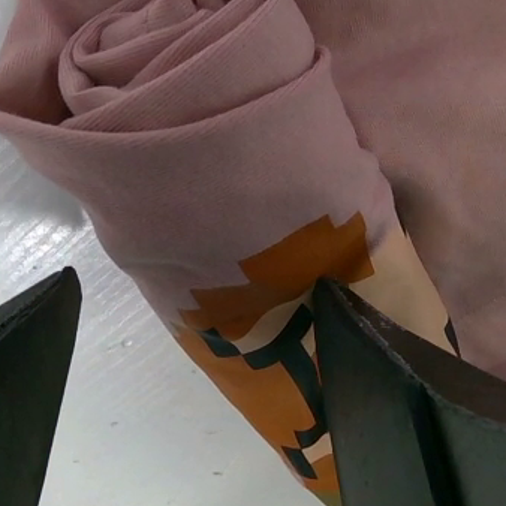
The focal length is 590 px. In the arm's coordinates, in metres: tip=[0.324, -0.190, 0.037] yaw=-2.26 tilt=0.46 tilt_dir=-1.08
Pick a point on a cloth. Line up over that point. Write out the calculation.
Cloth: pixel (261, 50)
Spot straight below the gripper: (194, 287)
Error right in the image ≈ 0.013 m
Error up in the image ≈ 0.060 m
Image right, in the arm's axes = (cos(yaw), sin(yaw)) = (cos(-2.26), sin(-2.26)) = (-0.636, -0.772)
Image up, in the arm's axes = (-sin(yaw), cos(yaw)) = (0.772, -0.636)
Move = error right × image right + error up × image up = 0.013 × (-0.636, -0.772) + 0.060 × (0.772, -0.636) = (0.038, -0.048) m
Target = tip + move = (0.324, -0.190) + (0.038, -0.048) = (0.362, -0.238) m
Distance to move = √(0.038² + (-0.048)²) = 0.061 m
Already lined up (within 0.02 m)? 0.061 ≥ 0.02, so no
